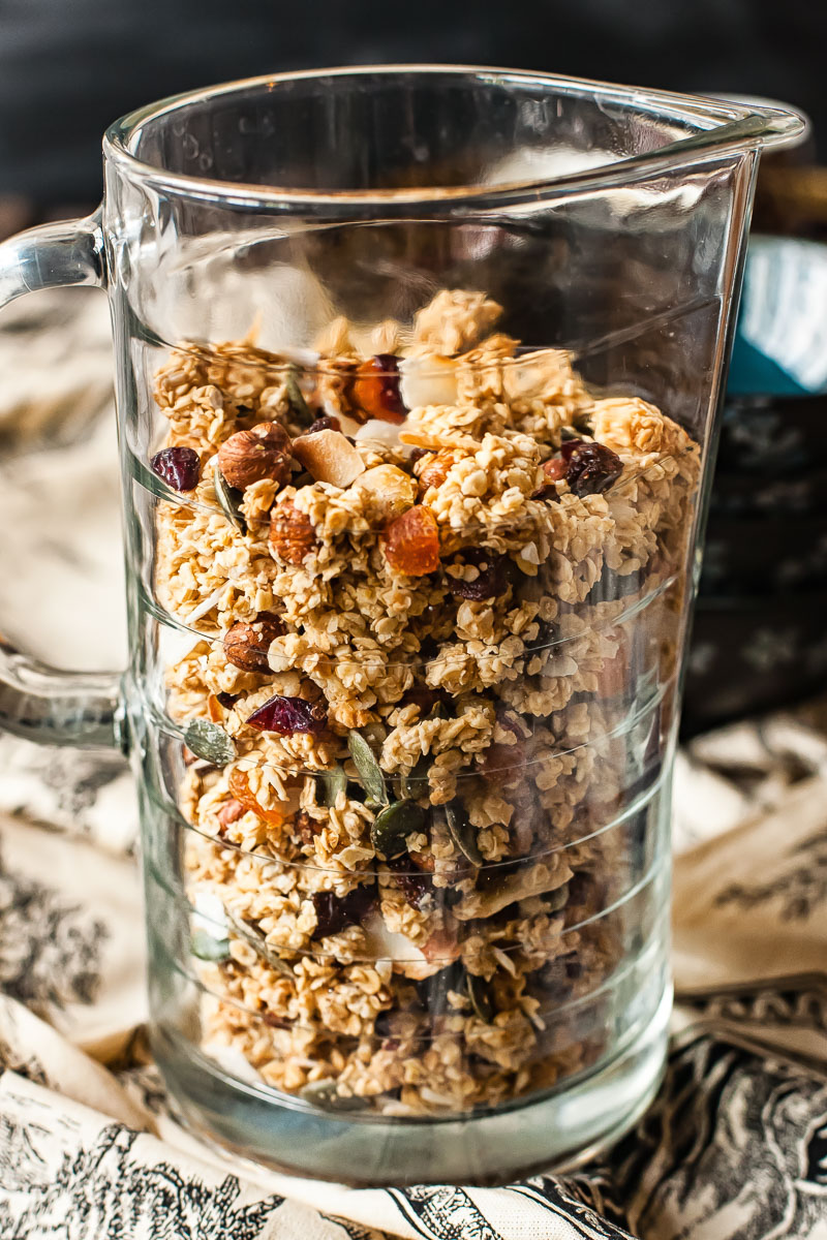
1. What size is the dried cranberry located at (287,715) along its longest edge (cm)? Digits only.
1.3
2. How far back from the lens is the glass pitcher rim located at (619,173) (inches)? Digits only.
12.1
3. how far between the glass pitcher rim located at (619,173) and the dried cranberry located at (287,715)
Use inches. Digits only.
3.9
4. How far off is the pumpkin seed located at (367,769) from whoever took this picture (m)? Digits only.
0.324
